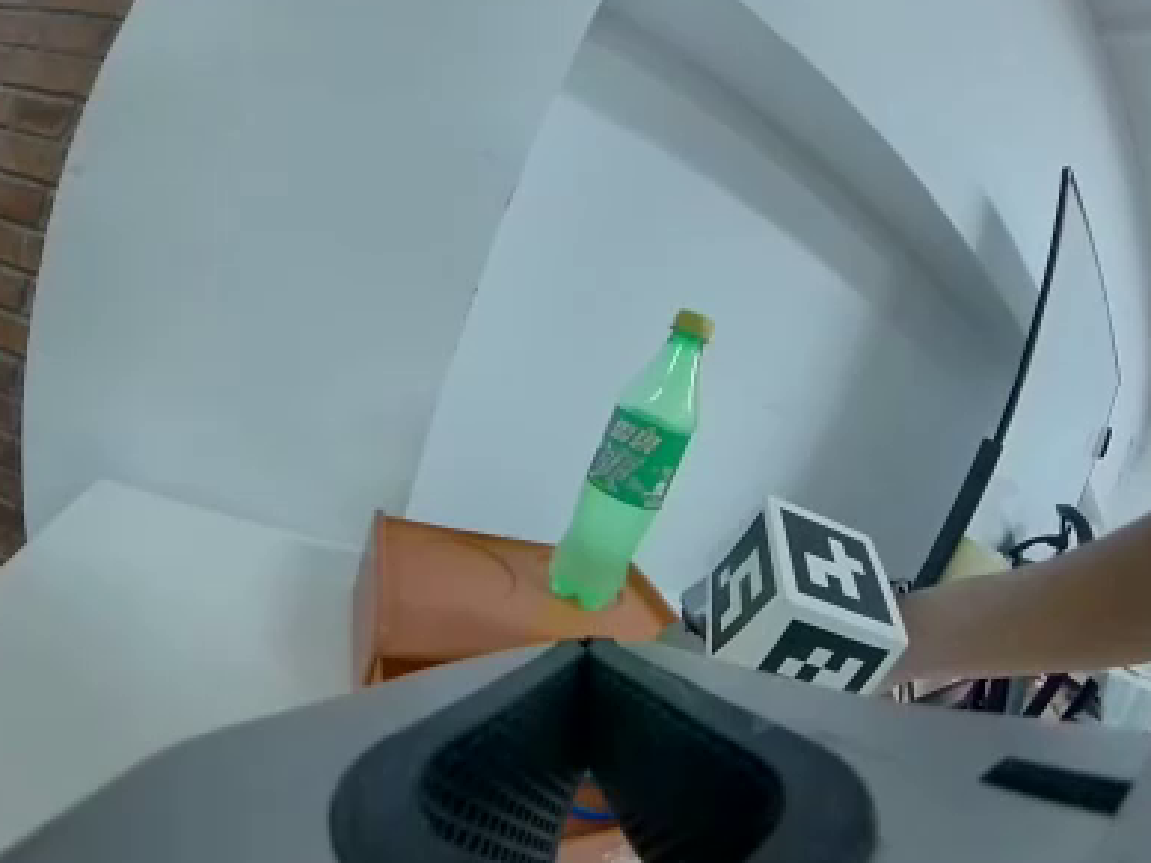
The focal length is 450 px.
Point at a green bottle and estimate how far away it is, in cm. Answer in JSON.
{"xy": [648, 434], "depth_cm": 30.5}
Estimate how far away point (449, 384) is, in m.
0.583
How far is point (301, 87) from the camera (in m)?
0.279
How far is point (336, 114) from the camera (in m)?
0.296
